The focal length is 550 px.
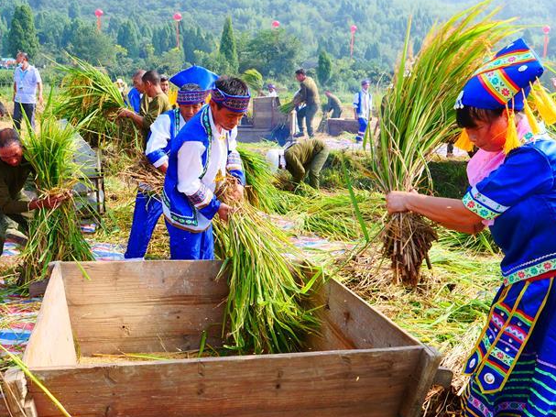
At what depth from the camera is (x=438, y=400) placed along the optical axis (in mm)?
2423

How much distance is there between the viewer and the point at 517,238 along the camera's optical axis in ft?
5.66

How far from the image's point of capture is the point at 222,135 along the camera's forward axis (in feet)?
9.83

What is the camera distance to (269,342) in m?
2.60

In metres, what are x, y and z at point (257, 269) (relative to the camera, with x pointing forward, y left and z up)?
(2.53, 0.09, -0.28)

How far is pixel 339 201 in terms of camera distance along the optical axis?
573cm

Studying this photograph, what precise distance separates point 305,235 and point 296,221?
227 millimetres

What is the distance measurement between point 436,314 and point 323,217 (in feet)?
8.26

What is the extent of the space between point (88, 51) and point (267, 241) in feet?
188

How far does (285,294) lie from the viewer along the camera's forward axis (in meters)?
2.57

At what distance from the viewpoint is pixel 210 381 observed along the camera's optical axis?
5.45 feet

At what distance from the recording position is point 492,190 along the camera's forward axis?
5.47 ft

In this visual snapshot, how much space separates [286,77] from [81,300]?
4972 centimetres

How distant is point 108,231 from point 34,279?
130 centimetres

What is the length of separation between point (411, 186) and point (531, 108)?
55 cm

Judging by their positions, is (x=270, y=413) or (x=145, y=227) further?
(x=145, y=227)

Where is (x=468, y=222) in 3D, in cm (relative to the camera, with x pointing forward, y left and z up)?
(179, -61, -4)

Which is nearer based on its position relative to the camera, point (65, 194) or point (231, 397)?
point (231, 397)

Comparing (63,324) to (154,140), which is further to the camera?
(154,140)

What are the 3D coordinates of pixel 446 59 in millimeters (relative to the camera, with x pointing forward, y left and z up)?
(2359, -713, 633)

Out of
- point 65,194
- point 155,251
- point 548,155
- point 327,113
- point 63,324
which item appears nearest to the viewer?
point 548,155

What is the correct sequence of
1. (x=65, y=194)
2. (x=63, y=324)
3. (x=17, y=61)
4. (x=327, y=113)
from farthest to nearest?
(x=327, y=113), (x=17, y=61), (x=65, y=194), (x=63, y=324)

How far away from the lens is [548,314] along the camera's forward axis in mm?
1700
